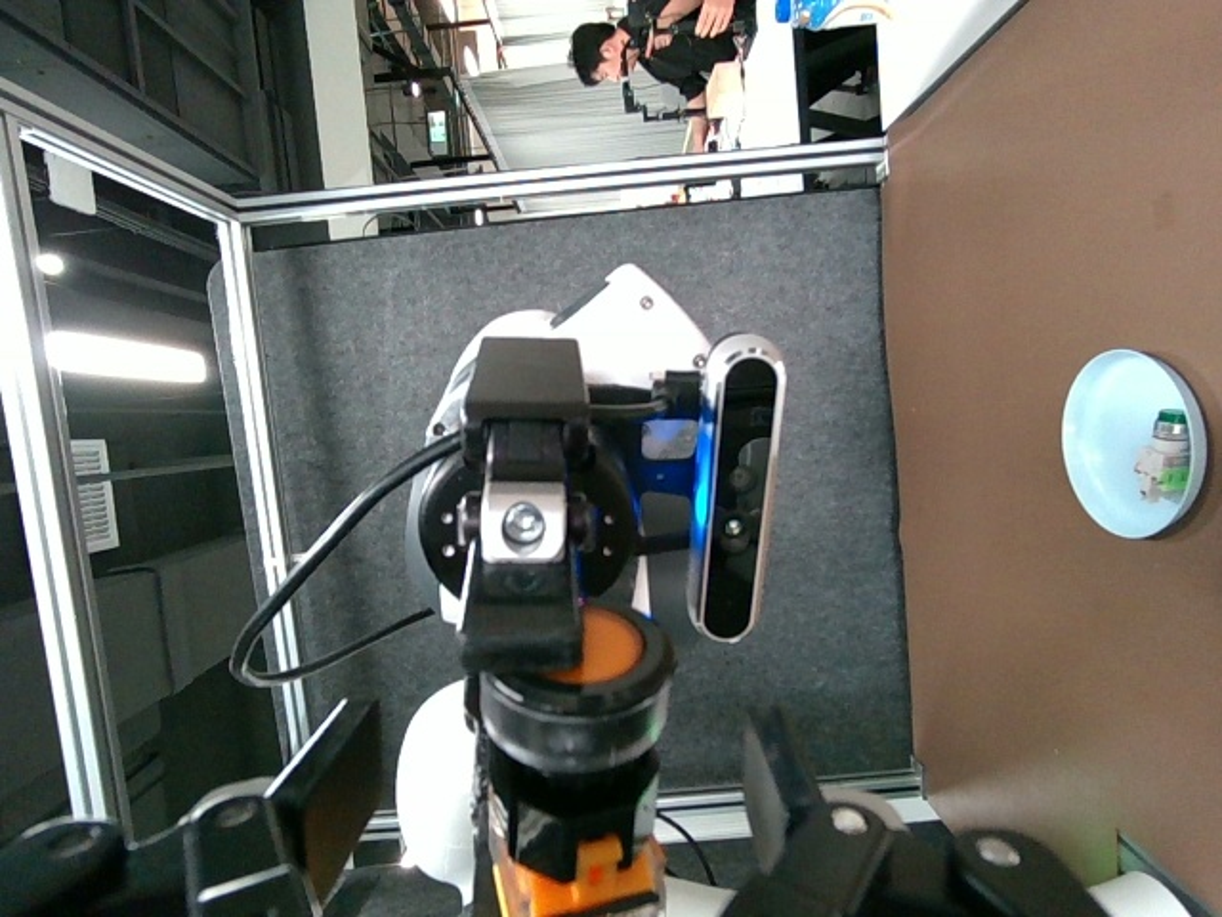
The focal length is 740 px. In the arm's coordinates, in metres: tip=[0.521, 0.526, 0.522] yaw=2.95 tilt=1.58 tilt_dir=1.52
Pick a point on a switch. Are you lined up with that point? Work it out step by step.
Switch: pixel (611, 648)
Going straight down, the gripper lands at: (566, 731)
Error right in the image ~ -0.024 m (measured parallel to the ground, though from here the point appears right of the landing spot)
Error up in the image ~ 0.009 m
Image right, in the arm's axes = (cos(yaw), sin(yaw)) = (cos(2.95), sin(2.95)) = (-0.982, 0.190)
Image up, in the arm's axes = (-sin(yaw), cos(yaw)) = (-0.190, -0.982)
Move = error right * image right + error up * image up = -0.024 * (-0.982, 0.190) + 0.009 * (-0.190, -0.982) = (0.022, -0.013) m
Goal = tip + move = (0.521, 0.526) + (0.022, -0.013) = (0.543, 0.513) m
Distance to move = sqrt(0.022**2 + (-0.013)**2) = 0.026 m
Lined up (within 0.02 m)? 0.026 >= 0.02, so no
